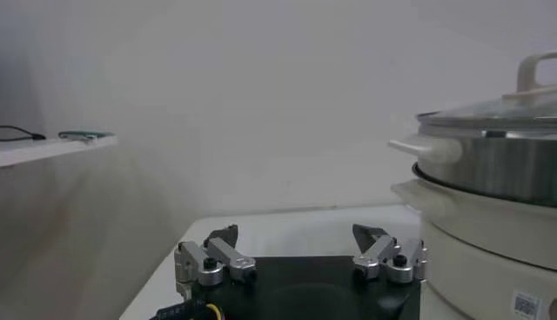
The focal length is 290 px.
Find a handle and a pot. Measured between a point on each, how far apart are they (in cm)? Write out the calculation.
Handle: pixel (439, 150), depth ≈ 28.5 cm
Pot: pixel (482, 144), depth ≈ 26.2 cm
Gap in the image plane ≈ 2.7 cm
Depth gap = 28.5 - 26.2 = 2.3 cm
Straight-line distance = √(gap in the image plane² + depth gap²) = √(2.7² + 2.3²) = 3.5 cm
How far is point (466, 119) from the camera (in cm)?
27.3
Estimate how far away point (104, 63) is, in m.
0.629
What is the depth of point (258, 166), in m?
0.663
